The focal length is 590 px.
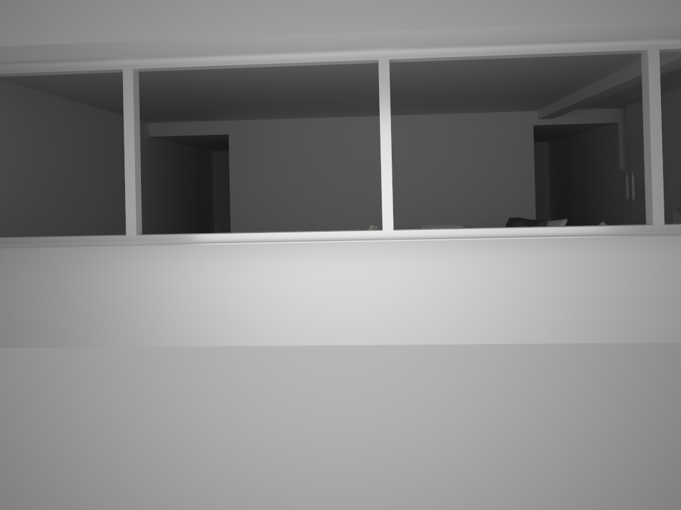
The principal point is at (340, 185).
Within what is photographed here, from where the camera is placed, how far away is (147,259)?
477 centimetres

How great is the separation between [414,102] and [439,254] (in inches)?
170

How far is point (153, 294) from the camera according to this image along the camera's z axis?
15.6 feet

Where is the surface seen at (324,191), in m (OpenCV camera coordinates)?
(-0.27, 0.12, 10.07)

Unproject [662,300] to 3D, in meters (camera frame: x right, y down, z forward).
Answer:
(2.49, 0.90, 4.53)

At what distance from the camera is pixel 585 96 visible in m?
7.63

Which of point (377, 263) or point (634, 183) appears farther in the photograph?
point (634, 183)

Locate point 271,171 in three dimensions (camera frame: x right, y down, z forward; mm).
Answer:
(-1191, -228, 10131)

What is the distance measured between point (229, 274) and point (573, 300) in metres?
2.72

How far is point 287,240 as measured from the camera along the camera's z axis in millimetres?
4381

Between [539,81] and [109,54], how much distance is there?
486 centimetres

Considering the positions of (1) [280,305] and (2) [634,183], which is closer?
(1) [280,305]

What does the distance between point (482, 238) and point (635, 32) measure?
6.73 feet

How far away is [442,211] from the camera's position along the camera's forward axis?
9.95m

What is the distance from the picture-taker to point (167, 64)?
175 inches

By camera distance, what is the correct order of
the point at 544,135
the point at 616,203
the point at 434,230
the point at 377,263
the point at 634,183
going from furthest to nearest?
1. the point at 544,135
2. the point at 616,203
3. the point at 634,183
4. the point at 377,263
5. the point at 434,230

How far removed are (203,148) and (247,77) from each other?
23.3 ft

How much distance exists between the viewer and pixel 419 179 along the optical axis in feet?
32.7

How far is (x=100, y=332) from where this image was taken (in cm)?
478

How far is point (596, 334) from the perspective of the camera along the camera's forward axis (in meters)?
4.55

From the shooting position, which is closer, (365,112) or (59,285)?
(59,285)

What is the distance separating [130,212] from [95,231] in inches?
165

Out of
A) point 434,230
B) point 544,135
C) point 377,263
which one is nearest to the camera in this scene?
point 434,230
